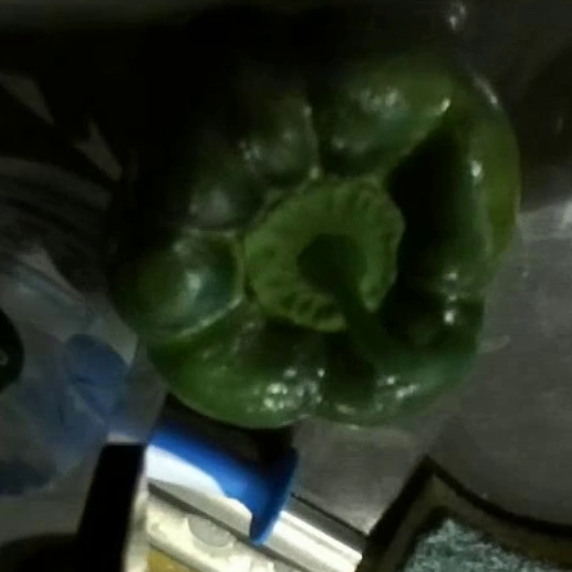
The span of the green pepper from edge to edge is 7.2 centimeters.
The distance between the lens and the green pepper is 17.0 centimeters.
